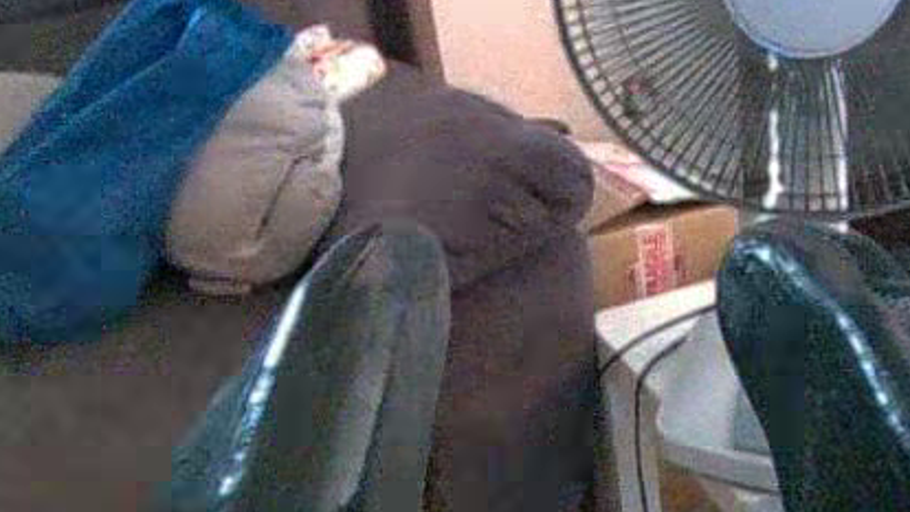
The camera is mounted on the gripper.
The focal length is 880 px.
Turning the image 90 degrees clockwise, in which half would the fabric near (75, 198) land, top or bottom?
(A) bottom
(B) top
(B)
If this photo were flipped top to bottom, which half would the fabric near (75, 198) appear in, right or left?
(A) right
(B) left
(B)
